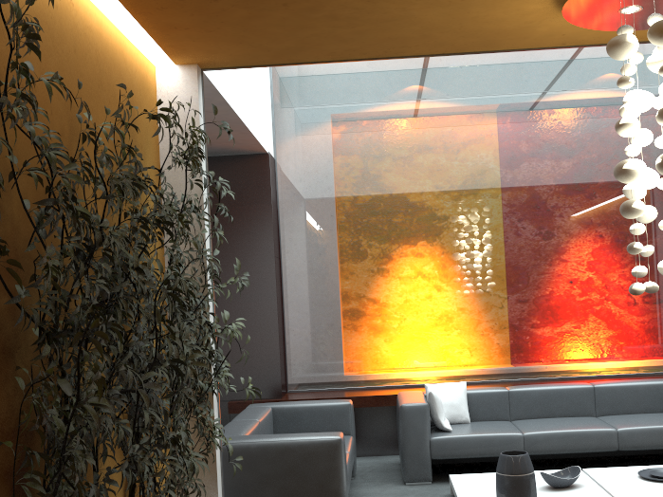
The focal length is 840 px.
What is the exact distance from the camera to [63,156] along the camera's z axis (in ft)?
9.05

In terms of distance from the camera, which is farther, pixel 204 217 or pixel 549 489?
pixel 549 489

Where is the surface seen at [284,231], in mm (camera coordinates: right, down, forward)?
(-488, -169, 8704)

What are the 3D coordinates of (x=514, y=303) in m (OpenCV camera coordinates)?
(1.87, 0.57, 8.53)

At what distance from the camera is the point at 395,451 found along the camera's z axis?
317 inches

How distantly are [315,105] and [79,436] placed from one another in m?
6.69

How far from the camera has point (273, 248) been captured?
324 inches

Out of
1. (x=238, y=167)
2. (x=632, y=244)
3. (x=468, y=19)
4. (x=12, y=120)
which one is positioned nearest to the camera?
(x=12, y=120)

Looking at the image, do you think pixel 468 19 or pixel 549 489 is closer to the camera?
pixel 468 19

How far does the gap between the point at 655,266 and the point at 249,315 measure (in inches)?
162

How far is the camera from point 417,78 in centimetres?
871

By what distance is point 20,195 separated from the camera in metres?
2.83

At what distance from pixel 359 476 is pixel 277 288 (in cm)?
208

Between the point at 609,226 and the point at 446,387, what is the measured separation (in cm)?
260

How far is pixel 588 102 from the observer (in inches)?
338

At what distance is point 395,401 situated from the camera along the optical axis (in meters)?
7.98

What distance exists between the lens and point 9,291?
2.64 meters

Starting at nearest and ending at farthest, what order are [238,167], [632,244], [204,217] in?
[632,244]
[204,217]
[238,167]

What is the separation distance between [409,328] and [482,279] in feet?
2.95

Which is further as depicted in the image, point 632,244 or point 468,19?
point 468,19

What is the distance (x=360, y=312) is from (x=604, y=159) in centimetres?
294

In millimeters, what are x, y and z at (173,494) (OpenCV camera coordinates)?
(-529, 822, 2793)

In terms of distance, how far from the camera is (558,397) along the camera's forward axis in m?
7.38
